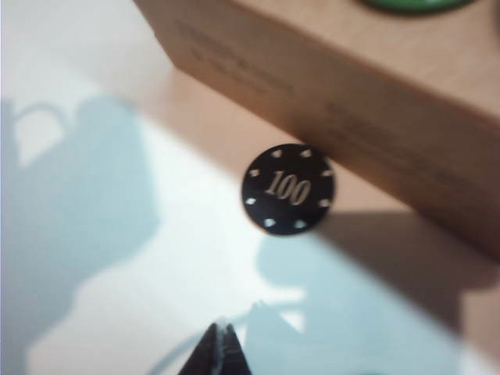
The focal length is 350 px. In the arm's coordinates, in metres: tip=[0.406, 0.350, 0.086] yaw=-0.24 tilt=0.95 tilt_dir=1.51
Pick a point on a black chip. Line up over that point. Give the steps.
Black chip: at (289, 185)
Spot straight below the gripper: (257, 326)
Error right in the picture: about 0.014 m
Error up in the picture: about 0.053 m
Picture right, in the arm's axes = (cos(yaw), sin(yaw)) = (cos(-0.24), sin(-0.24)) = (0.971, -0.238)
Picture up, in the arm's axes = (-sin(yaw), cos(yaw)) = (0.238, 0.971)
Move = error right * picture right + error up * picture up = 0.014 * (0.971, -0.238) + 0.053 * (0.238, 0.971) = (0.026, 0.048) m
New position = tip + move = (0.406, 0.350) + (0.026, 0.048) = (0.432, 0.398) m
Length of the move = sqrt(0.026^2 + 0.048^2) = 0.055 m
Lined up already (within 0.02 m)? 0.055 >= 0.02, so no
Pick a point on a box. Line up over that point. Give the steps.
Box: at (393, 93)
Spot straight below the gripper: (257, 326)
Error right in the picture: about 0.047 m
Error up in the picture: about 0.049 m
Picture right, in the arm's axes = (cos(yaw), sin(yaw)) = (cos(-0.24), sin(-0.24)) = (0.971, -0.238)
Picture up, in the arm's axes = (-sin(yaw), cos(yaw)) = (0.238, 0.971)
Move = error right * picture right + error up * picture up = 0.047 * (0.971, -0.238) + 0.049 * (0.238, 0.971) = (0.057, 0.036) m
New position = tip + move = (0.406, 0.350) + (0.057, 0.036) = (0.463, 0.386) m
Length of the move = sqrt(0.057^2 + 0.036^2) = 0.067 m
Lined up already (within 0.02 m)? 0.067 >= 0.02, so no
